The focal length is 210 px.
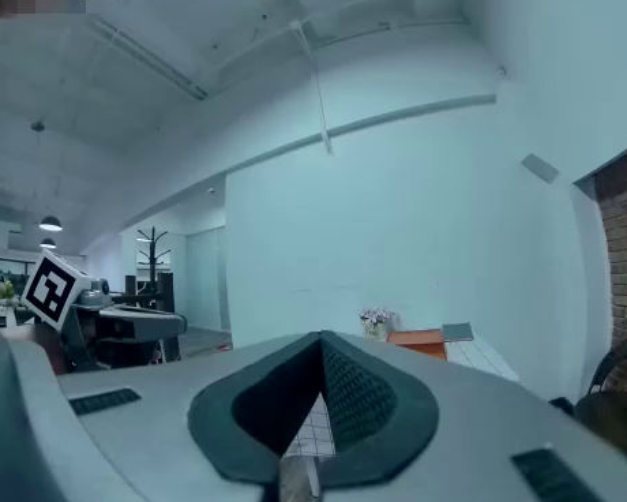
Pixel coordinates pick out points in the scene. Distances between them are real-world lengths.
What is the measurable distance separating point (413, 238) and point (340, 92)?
48.01 inches

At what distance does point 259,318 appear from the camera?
1547mm

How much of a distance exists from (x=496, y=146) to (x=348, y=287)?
4.320 feet

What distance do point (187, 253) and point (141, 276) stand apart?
1.236m

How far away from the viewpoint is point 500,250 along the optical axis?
36.24 inches

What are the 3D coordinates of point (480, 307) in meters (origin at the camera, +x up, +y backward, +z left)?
(-0.338, -0.954, -0.931)

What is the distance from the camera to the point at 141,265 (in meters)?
3.976

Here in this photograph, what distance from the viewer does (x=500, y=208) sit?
92.2 centimetres

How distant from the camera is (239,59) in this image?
1642 millimetres

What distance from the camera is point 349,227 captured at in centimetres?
129.6

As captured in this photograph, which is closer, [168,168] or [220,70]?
[220,70]

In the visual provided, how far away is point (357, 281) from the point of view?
125.9 cm

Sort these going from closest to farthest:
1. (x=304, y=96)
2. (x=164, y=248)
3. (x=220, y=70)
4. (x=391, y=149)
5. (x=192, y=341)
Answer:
1. (x=391, y=149)
2. (x=304, y=96)
3. (x=220, y=70)
4. (x=192, y=341)
5. (x=164, y=248)

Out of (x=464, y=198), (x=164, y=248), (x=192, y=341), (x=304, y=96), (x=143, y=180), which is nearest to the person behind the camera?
(x=464, y=198)

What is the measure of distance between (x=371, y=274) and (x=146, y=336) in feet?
3.828

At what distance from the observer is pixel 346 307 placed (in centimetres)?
127.6

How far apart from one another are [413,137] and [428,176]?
30.0 centimetres

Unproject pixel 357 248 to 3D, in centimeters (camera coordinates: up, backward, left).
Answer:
(1.1, -126.8, -27.6)

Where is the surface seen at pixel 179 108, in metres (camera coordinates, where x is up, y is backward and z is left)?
(2.008, -2.277, 1.974)

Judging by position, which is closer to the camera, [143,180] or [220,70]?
[220,70]

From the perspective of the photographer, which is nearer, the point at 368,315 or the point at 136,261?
the point at 368,315

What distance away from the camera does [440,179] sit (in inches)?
42.30

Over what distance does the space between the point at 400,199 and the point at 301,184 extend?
70.1 cm
